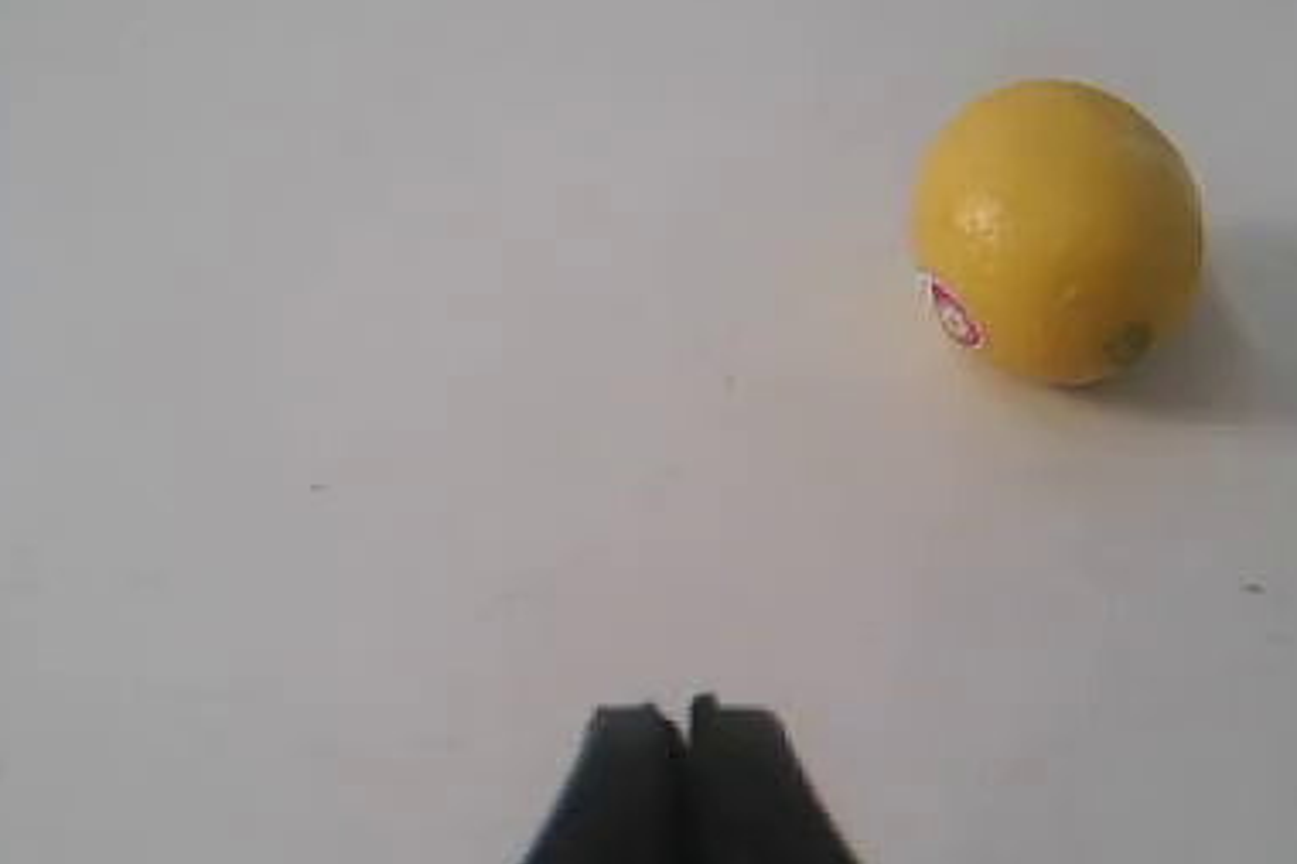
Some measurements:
Q1. Measure the width of the lemon at pixel 1059,237 from the image. (Unit: centimeters)
A1. 5.4 cm

Q2. What distance is the lemon at pixel 1059,237 from the camera at in centimeters?
A2. 30.8 cm

